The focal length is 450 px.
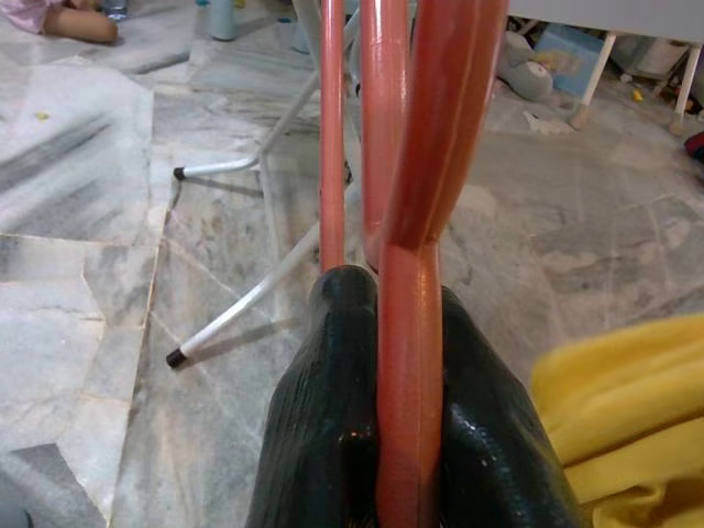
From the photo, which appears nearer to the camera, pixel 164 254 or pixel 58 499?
pixel 58 499

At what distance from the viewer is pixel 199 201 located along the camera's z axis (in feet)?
3.385

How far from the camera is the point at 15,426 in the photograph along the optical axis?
0.680 metres

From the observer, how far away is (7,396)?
2.303 ft

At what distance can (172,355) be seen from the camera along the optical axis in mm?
773

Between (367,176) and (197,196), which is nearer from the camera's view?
(367,176)

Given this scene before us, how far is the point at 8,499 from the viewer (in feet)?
2.045

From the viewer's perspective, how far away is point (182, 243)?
948 mm

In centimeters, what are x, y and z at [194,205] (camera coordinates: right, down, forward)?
(-37.4, -13.4, 102.4)

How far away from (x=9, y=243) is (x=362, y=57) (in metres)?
1.025

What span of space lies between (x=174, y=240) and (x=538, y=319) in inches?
32.87

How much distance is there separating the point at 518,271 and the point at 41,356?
3.346 ft

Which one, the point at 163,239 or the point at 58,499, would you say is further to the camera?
the point at 163,239

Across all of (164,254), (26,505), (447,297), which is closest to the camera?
(447,297)

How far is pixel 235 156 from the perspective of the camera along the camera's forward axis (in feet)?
3.807

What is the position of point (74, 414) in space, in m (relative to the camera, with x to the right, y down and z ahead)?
(-0.451, 0.240, 0.707)

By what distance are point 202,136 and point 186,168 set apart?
176mm

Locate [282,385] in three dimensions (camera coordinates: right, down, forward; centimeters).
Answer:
(-1.1, 1.9, 6.8)

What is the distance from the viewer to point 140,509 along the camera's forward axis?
2.131ft

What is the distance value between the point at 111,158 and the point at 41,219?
0.734 feet

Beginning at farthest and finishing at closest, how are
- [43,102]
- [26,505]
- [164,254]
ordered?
[43,102] > [164,254] > [26,505]

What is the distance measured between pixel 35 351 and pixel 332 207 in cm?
85.1

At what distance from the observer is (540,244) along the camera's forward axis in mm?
1204
